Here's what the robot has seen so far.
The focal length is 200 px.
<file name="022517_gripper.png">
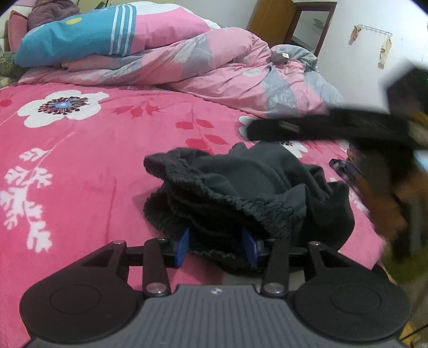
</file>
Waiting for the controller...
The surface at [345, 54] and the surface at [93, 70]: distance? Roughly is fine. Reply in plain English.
Between the surface at [345, 54] and the surface at [93, 70], the distance is 212 cm.
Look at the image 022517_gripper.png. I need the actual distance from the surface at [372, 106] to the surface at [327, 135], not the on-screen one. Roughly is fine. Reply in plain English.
The surface at [327, 135] lies at a distance from the surface at [372, 106] of about 179 cm.
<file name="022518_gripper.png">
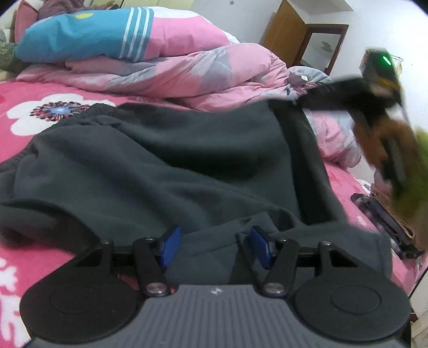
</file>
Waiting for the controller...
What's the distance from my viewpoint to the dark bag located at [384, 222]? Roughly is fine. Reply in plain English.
The camera is separated from the dark bag located at [384, 222] by 36 cm.
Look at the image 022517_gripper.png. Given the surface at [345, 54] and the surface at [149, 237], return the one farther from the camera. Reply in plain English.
Between the surface at [345, 54] and the surface at [149, 237], the more distant from the lens is the surface at [345, 54].
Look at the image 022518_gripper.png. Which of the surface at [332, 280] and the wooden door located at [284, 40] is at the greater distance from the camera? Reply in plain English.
As for the surface at [332, 280] and the wooden door located at [284, 40], the farther away is the wooden door located at [284, 40].
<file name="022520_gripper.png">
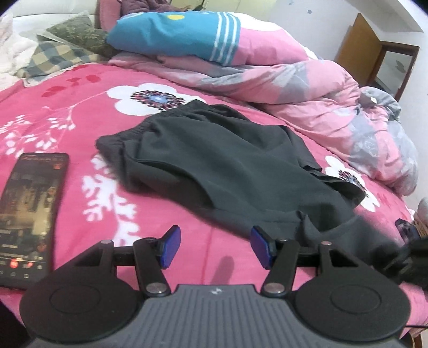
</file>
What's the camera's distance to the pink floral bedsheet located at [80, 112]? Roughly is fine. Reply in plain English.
The pink floral bedsheet located at [80, 112] has a depth from the camera of 28 cm.
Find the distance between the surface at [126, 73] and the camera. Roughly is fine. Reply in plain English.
From the lens, the surface at [126, 73] is about 51 cm away.
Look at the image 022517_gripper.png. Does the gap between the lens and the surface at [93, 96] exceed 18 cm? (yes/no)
Yes
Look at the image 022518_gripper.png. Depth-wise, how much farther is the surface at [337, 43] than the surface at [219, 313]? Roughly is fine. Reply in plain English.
The camera's distance to the surface at [337, 43] is greater than its distance to the surface at [219, 313] by 154 cm.
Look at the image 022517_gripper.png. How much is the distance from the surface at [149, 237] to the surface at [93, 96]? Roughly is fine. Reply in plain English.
The surface at [93, 96] lies at a distance from the surface at [149, 237] of about 46 cm.
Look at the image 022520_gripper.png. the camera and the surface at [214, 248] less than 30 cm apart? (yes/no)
Yes
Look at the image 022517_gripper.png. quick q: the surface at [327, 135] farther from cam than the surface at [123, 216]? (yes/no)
No
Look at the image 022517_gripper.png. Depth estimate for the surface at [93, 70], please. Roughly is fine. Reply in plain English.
The distance from the camera to the surface at [93, 70] is 47 cm.
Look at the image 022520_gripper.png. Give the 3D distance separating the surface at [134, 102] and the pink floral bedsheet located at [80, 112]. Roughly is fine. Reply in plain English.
Measured in 3D, the distance from the surface at [134, 102] to the pink floral bedsheet located at [80, 112] is 13 cm.
